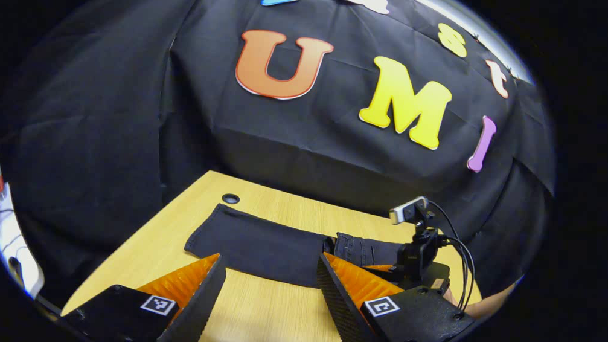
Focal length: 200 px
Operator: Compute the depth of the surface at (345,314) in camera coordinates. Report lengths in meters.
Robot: About 0.072 meters
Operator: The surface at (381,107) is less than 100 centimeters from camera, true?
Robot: Yes
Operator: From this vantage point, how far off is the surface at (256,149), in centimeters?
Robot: About 61.8 centimeters
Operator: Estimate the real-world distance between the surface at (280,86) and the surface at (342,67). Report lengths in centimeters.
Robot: About 21.4 centimeters
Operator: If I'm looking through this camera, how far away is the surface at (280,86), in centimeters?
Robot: About 55.1 centimeters
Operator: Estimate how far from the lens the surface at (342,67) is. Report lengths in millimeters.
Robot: About 530 millimeters
